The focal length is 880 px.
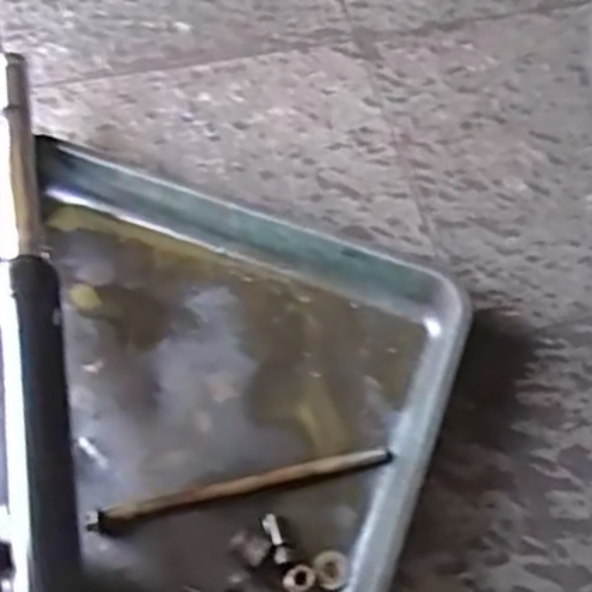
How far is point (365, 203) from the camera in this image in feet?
2.228

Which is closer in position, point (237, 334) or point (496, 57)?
point (237, 334)

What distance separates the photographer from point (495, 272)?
656mm

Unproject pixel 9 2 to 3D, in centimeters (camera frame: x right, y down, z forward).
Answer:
(-24.6, -25.3, 75.4)

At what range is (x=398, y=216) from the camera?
0.675 metres

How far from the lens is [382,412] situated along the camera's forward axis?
59.0 centimetres

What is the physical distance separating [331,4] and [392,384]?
1.184ft

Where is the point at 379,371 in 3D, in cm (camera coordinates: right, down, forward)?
(5.7, 5.1, 60.2)

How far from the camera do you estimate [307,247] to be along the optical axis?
1.986 ft

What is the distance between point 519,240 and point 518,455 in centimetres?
17.0

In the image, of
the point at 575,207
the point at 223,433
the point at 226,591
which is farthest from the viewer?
the point at 575,207

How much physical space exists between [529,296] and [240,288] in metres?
0.211

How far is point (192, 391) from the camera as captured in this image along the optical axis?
60.0cm

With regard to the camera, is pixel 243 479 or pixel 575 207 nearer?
pixel 243 479

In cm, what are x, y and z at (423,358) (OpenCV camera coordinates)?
(8.7, 4.2, 59.9)

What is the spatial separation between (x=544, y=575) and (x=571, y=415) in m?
0.111

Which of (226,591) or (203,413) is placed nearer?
(226,591)

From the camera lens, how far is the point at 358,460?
0.570 meters

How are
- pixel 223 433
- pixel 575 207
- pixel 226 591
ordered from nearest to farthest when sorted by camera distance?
pixel 226 591, pixel 223 433, pixel 575 207

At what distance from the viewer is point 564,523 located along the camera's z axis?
570 millimetres

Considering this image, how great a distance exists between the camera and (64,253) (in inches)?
25.65

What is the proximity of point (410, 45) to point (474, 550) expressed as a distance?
0.421 meters

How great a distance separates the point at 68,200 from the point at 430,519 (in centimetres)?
34.3
